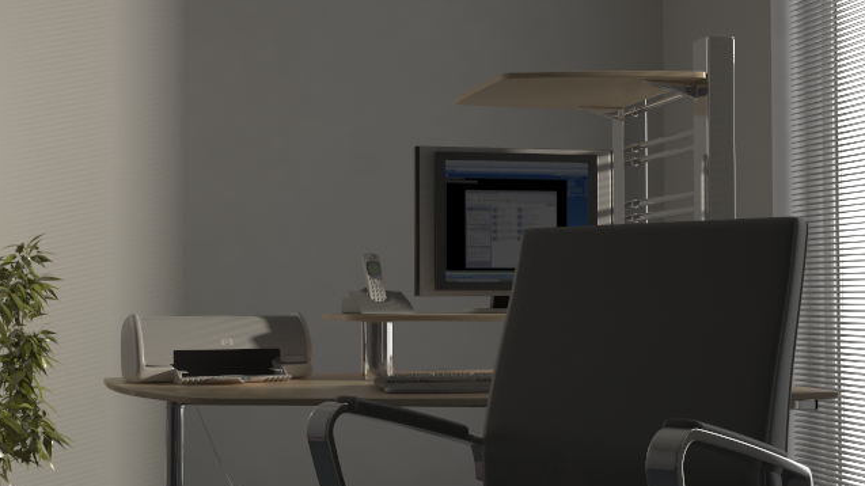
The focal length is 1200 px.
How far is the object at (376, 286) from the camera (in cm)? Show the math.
Opposite edges: (341, 308), (413, 309)
Real size ≈ 17.9 cm
Size in pixels = sqrt((413 - 341)^2 + (309 - 308)^2) = 72 px
Depth = focal length * real size / size in pixels = 1200 * 17.9 / 72 = 298.3 cm
